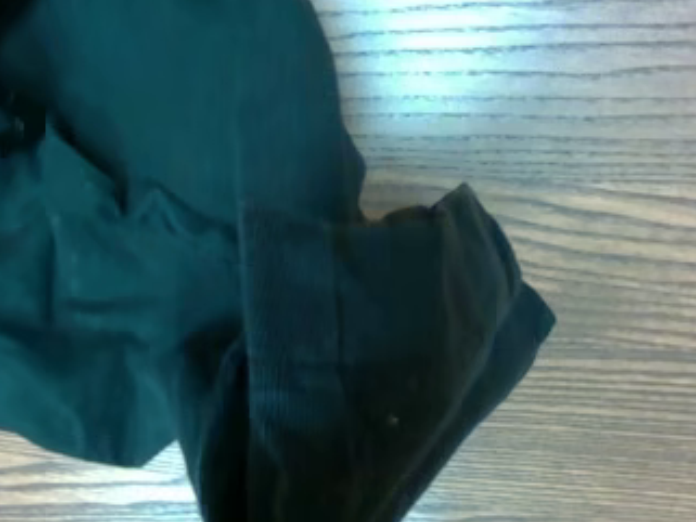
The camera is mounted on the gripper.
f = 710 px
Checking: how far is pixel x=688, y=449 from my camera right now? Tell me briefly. The distance between the lens and pixel x=688, y=449 is 13 in.
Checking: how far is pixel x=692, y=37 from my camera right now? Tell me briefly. The distance between the lens and pixel x=692, y=37 is 12 in.
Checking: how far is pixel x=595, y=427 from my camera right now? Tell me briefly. The distance between the lens and pixel x=595, y=427 is 13 in.
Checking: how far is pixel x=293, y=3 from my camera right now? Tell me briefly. The distance between the lens and pixel x=293, y=3 is 12 in.
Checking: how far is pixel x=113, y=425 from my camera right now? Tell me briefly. The distance between the lens and pixel x=113, y=425 is 13 in.
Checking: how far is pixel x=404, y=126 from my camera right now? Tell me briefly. The distance between the lens and pixel x=404, y=126 is 13 in.
